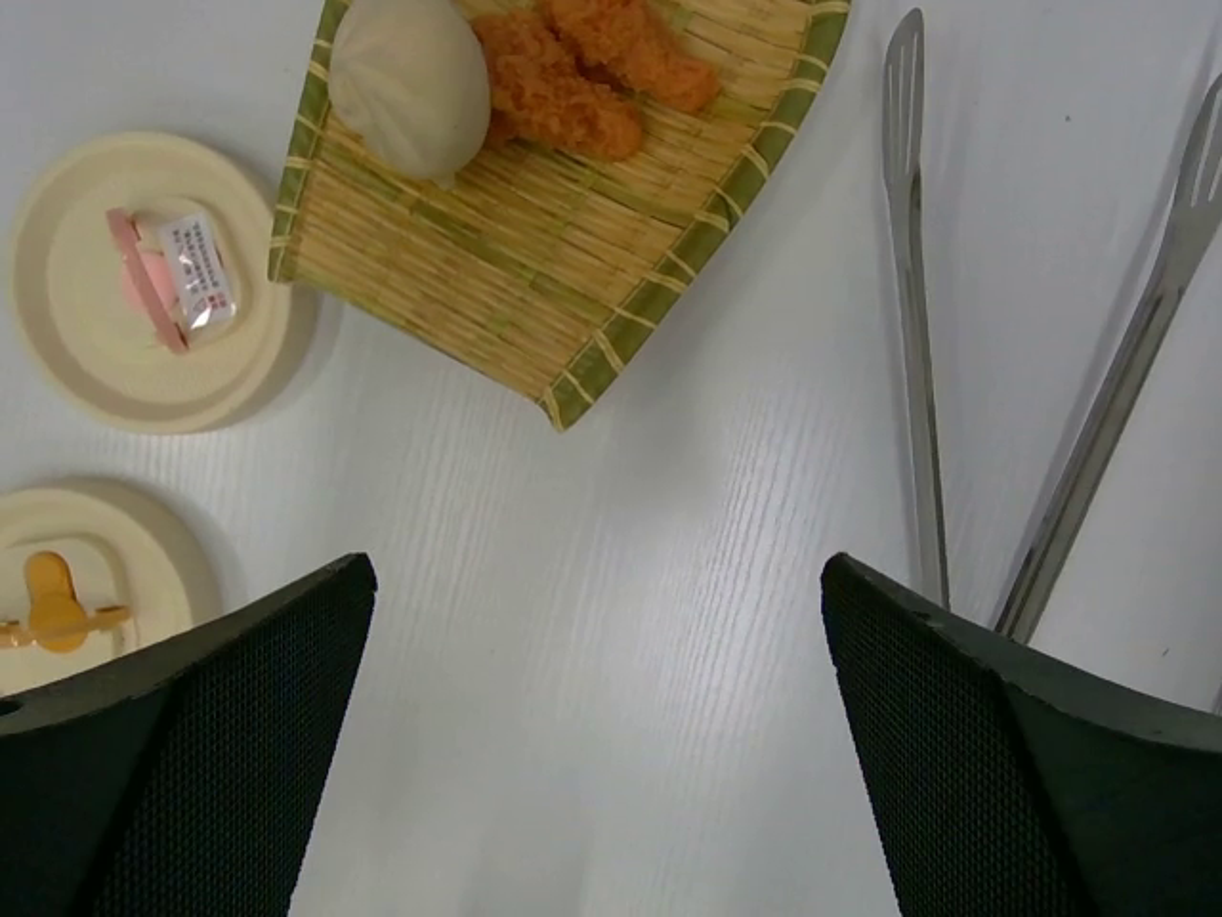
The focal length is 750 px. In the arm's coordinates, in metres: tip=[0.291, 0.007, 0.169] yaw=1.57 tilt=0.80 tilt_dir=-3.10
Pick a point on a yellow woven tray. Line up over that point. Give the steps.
Yellow woven tray: at (537, 272)
Spot straight below the gripper: (609, 485)
Error right in the picture ≈ -0.027 m
Error up in the picture ≈ 0.080 m
Picture right, in the arm's axes = (cos(yaw), sin(yaw)) = (cos(1.57), sin(1.57)) = (0.001, 1.000)
Picture up, in the arm's axes = (-sin(yaw), cos(yaw)) = (-1.000, 0.001)
Move = error right × picture right + error up × picture up = -0.027 × (0.001, 1.000) + 0.080 × (-1.000, 0.001) = (-0.080, -0.027) m
Goal = tip + move = (0.291, 0.007) + (-0.080, -0.027) = (0.211, -0.020) m
Length of the move = √((-0.080)² + (-0.027)²) = 0.084 m
Lined up to begin with (within 0.02 m)? 0.084 ≥ 0.02, so no
